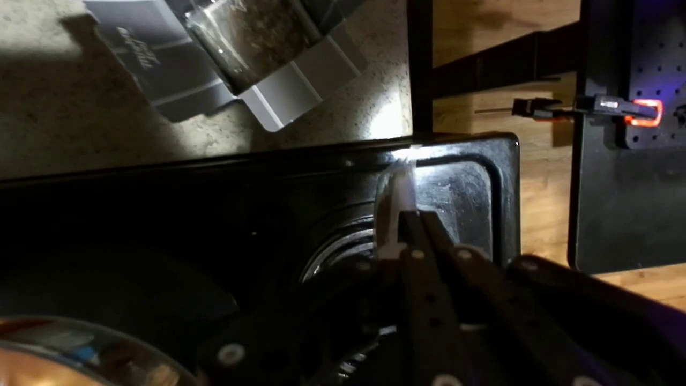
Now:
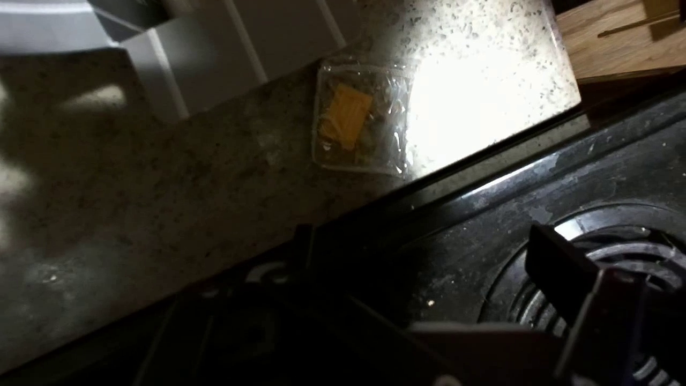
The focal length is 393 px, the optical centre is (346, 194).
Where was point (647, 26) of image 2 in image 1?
[551, 133]
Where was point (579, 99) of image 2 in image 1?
[411, 131]
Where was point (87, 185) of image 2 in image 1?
[16, 62]
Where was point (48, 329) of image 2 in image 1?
out of view
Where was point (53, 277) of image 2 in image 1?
out of view
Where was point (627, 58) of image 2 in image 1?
[529, 153]
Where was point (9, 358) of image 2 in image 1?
out of view
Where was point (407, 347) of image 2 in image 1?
on the gripper
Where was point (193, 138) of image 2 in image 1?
[117, 58]
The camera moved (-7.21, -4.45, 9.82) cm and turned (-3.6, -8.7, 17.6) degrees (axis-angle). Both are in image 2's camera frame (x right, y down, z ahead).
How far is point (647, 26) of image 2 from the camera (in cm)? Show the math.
Same point in image 1: (551, 133)
Lens distortion: small
With the camera's turn undone = (551, 133) rotated by (3.6, 8.7, -17.6) degrees = (601, 25)
Disparity in x = 601 - 647 = -46 px
Pixels from centre = 601 - 346 = 255 px
Depth = (focal length · move right - pixels from centre · move ahead) / disparity = (393 · (-7.21) - 255 · 9.82) / (-46) = (-2833.53 - 2504.1) / (-46) = -5337.63 / (-46) = 116.0 cm
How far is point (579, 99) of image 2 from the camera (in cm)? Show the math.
Same point in image 1: (411, 131)
Lens distortion: small
With the camera's turn undone = (411, 131) rotated by (3.6, 8.7, -17.6) degrees = (447, 76)
Disparity in x = 447 - 579 = -132 px
Pixels from centre = 447 - 346 = 101 px
Depth = (focal length · move right - pixels from centre · move ahead) / disparity = (393 · (-7.21) - 101 · 9.82) / (-132) = (-2833.53 - 991.82) / (-132) = -3825.35 / (-132) = 29.0 cm
